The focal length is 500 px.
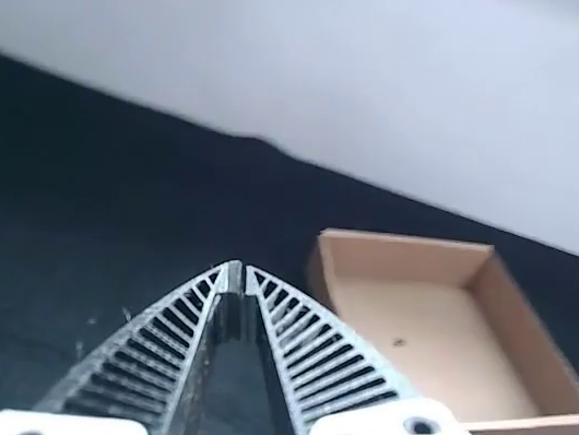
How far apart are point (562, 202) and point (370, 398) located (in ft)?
1.536

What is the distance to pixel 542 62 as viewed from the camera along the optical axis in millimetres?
403

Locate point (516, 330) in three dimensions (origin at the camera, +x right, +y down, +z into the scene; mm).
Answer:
(161, 80, 364)

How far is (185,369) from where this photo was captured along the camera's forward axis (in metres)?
0.093

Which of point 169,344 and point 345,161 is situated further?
point 345,161

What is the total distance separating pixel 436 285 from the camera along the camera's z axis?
397mm

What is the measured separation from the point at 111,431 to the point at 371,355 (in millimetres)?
46

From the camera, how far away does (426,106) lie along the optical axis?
1.444 ft

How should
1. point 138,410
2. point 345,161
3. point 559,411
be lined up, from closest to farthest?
point 138,410, point 559,411, point 345,161

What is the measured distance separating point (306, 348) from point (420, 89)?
1.234 ft

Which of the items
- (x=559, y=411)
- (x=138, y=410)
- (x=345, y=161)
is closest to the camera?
(x=138, y=410)

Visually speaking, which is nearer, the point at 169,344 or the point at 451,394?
the point at 169,344

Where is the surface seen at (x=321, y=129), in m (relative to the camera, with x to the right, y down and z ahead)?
(0.031, -0.084, 0.470)

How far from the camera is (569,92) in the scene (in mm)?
416

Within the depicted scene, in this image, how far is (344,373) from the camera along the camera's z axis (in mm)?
90

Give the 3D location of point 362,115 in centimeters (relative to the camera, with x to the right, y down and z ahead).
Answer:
(6.7, -9.4, 45.3)

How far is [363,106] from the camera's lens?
0.448 metres

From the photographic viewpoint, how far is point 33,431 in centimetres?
7.1

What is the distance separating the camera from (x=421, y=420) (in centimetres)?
7.8

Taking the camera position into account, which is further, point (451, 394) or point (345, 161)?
point (345, 161)

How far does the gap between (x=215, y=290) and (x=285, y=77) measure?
354 mm

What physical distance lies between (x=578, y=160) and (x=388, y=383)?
1.463 feet

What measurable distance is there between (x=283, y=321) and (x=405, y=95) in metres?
0.370
